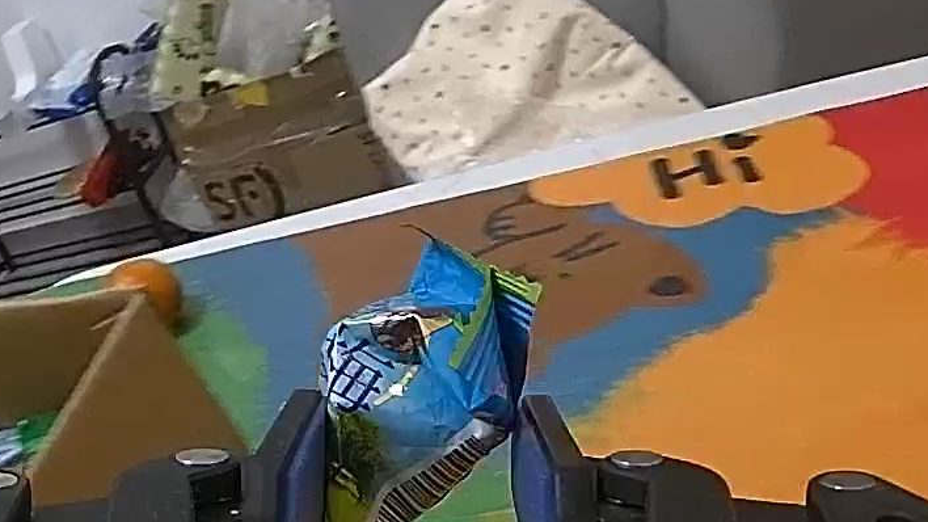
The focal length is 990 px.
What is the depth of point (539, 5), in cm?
97.3
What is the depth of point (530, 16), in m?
0.973
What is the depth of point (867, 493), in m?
0.090
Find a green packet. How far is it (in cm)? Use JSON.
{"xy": [417, 371], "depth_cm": 13.0}
